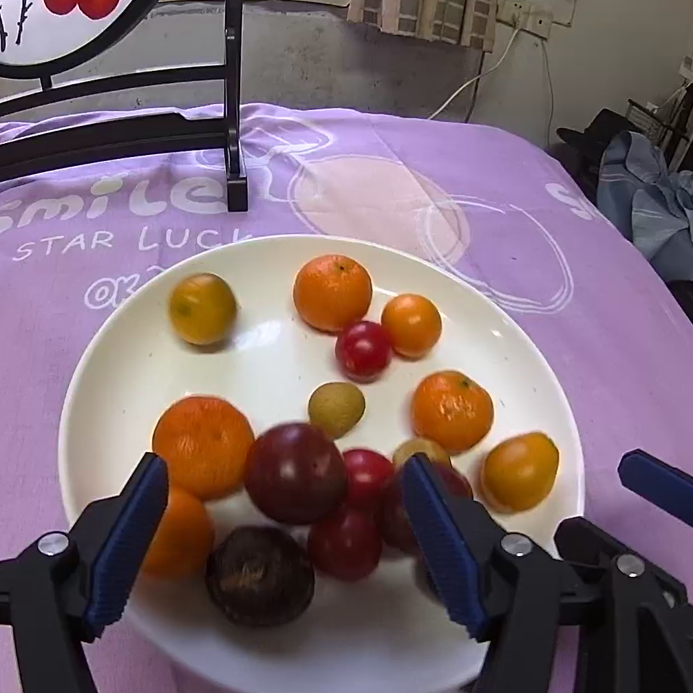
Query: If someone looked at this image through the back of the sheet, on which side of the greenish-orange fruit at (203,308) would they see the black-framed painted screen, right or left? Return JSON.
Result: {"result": "right"}
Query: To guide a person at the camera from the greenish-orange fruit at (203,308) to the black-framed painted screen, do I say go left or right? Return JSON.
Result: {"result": "left"}
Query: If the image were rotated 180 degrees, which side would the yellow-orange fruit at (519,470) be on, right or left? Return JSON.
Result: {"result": "left"}
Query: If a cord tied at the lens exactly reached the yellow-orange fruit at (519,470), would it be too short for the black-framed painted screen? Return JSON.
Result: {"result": "yes"}
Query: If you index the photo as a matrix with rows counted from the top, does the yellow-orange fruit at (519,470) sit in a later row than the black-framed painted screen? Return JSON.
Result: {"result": "yes"}
